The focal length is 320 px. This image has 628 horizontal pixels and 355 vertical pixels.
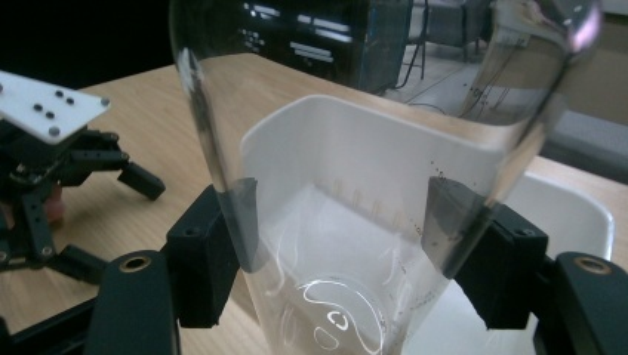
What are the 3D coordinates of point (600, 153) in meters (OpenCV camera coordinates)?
(1.002, -0.084, 1.115)

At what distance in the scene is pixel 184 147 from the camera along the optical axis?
1.330ft

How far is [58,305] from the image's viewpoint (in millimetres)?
234

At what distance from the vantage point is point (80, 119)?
22.7cm

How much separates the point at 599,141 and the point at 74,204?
1540 mm

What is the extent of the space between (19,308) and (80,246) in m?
0.059

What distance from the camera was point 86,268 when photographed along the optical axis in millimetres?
227

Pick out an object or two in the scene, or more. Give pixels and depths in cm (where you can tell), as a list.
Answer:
- cup [356, 185]
- tub [578, 215]: 20.3 cm

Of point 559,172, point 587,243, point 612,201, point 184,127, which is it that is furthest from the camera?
point 184,127

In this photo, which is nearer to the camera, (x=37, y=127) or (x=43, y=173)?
(x=37, y=127)

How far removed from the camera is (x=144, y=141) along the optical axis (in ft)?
1.366

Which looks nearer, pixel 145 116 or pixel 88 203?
pixel 88 203

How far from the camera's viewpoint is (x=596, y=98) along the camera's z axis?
1.264 meters

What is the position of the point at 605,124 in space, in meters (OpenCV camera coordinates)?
(1.145, -0.205, 1.256)

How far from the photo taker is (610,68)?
1197 mm

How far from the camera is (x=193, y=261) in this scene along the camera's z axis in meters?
0.068

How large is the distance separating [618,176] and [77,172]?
144.4 cm

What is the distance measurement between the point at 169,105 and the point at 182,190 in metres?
0.215
